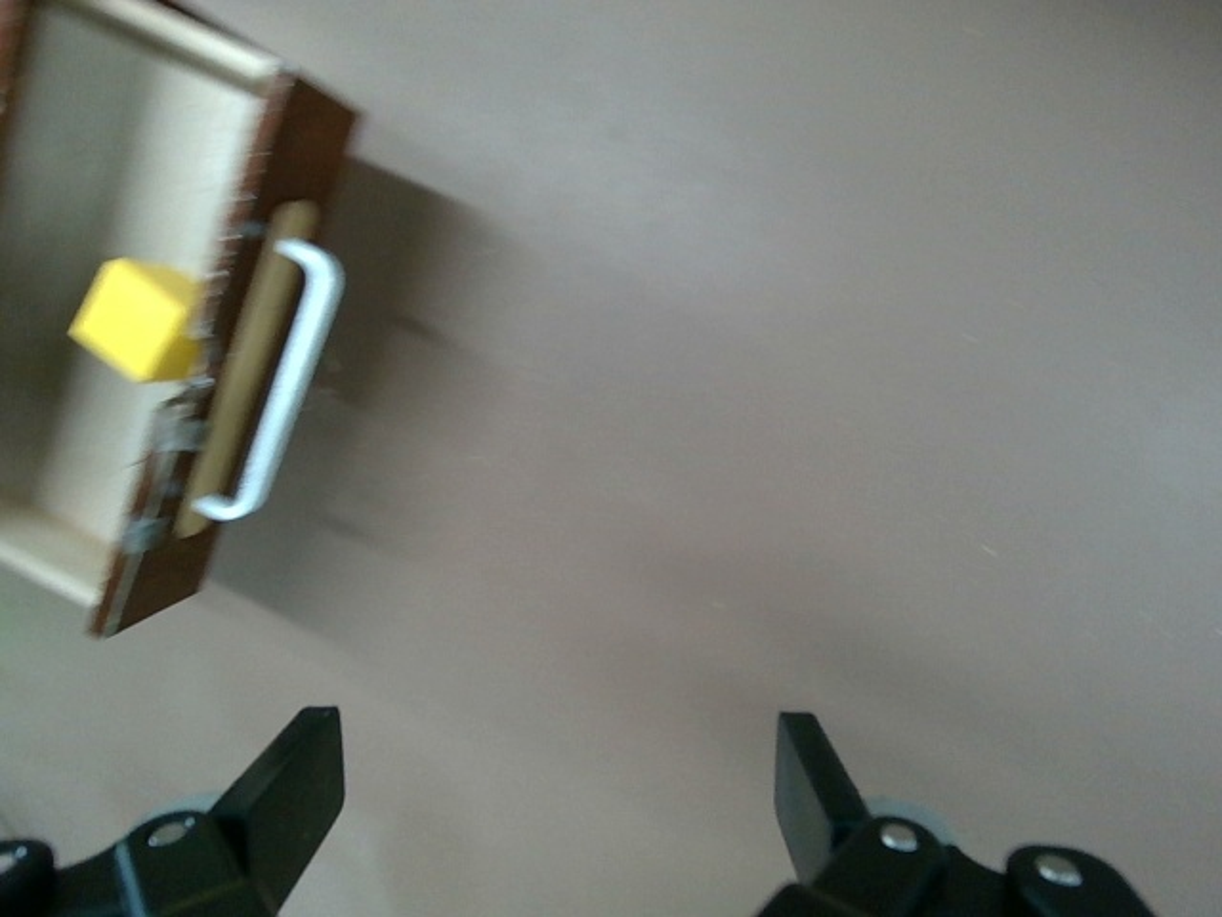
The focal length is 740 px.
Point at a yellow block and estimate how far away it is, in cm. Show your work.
Pixel: (134, 319)
Edges: (121, 369), (171, 268)
Size in pixels = √((171 − 121)² + (369 − 268)²) = 113 px
Actual size ≈ 6.5 cm
Distance from the camera = focal length × actual size ÷ size in pixels = 740 × 6.5 ÷ 113 = 42.6 cm
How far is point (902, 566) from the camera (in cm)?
51.0
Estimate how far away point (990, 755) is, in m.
0.52
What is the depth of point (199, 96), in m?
0.42
